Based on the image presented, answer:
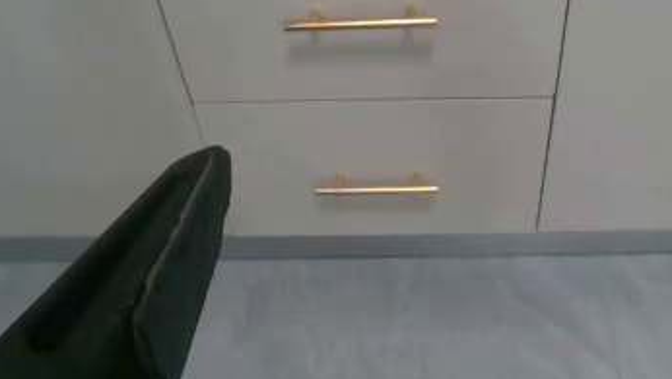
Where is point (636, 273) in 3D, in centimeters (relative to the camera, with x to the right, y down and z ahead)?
(42.1, 11.8, 84.0)

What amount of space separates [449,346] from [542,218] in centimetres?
21.1

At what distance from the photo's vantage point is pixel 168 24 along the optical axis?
26.39 inches

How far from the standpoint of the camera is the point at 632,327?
0.786 m

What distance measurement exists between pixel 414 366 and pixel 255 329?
8.92 inches

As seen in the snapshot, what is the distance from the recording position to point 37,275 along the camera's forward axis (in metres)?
1.048

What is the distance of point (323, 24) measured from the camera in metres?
0.634

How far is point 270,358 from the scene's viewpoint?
2.791 feet

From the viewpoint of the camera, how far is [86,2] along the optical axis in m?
0.665

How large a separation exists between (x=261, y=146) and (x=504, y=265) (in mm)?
382

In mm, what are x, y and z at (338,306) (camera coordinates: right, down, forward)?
(7, 162, 888)

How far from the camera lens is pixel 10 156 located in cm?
85.8

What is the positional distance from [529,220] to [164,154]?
0.477 meters

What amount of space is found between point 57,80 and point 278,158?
0.841ft

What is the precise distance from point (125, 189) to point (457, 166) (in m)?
0.437

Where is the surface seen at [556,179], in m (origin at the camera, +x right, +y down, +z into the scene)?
(0.279, -0.012, 0.769)

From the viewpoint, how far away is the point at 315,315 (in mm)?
885

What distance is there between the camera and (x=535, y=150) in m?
0.737
